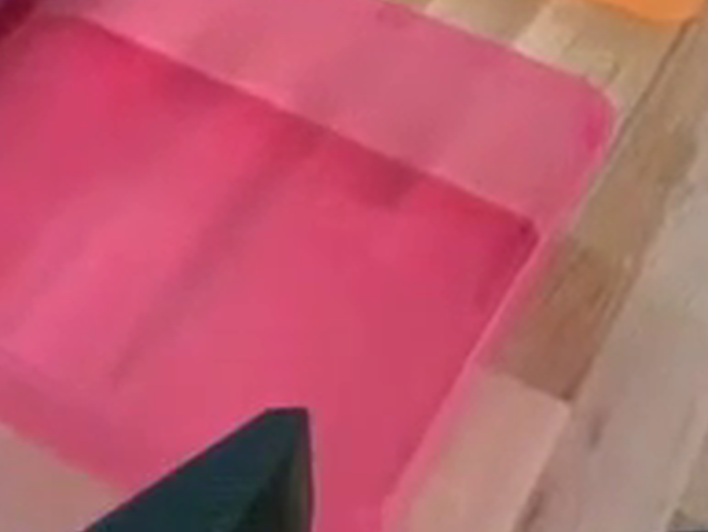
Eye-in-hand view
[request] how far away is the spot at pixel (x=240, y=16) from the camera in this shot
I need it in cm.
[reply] 47.3
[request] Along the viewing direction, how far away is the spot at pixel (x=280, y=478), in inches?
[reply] 3.6
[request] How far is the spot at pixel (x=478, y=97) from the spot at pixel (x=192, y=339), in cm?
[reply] 13.5
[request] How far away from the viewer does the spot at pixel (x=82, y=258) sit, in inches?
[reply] 16.9
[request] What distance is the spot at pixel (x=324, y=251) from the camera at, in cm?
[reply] 43.5
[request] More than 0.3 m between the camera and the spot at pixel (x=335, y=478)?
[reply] yes
